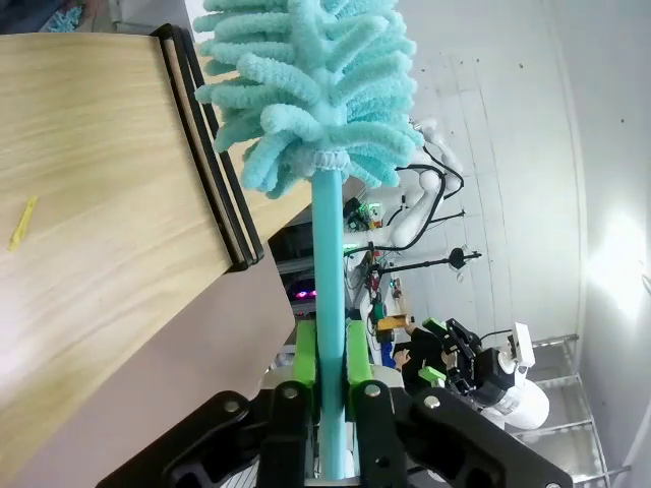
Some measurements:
What distance is the handle @ (x=328, y=263) from the camera at? Tell me briefly. The handle @ (x=328, y=263) sits about 13.0 cm away.
For pixel (x=608, y=149) and pixel (x=587, y=183), which is farther from the camera? Tell me briefly. Pixel (x=587, y=183), by depth.
Compare the depth of pixel (x=116, y=134) and pixel (x=367, y=92); which is closer to the camera? Tell me briefly. Pixel (x=367, y=92) is the nearer one.
How far does pixel (x=238, y=275) lie from the point of view of this shot? Tell me briefly. About 85.6 cm from the camera.
Determine whether pixel (x=613, y=125) is located at a distance greater than 150 cm from the camera. Yes
